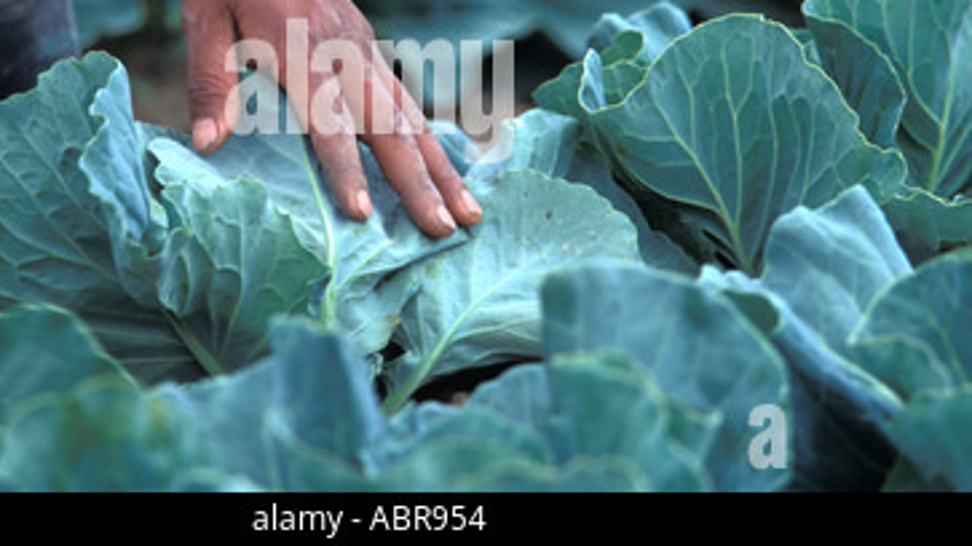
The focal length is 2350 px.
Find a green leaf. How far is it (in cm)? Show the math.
Location: (735, 132)
Edges: (569, 100), (901, 172)
Apparent size = √((901 - 569)² + (172 - 100)²) = 340 px
Physical size ≈ 15.0 cm
Distance = focal length × physical size / apparent size = 2350 × 15.0 / 340 = 103.7 cm
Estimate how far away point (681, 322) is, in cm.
85.0
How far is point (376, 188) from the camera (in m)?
1.10
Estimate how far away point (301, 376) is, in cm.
82.1
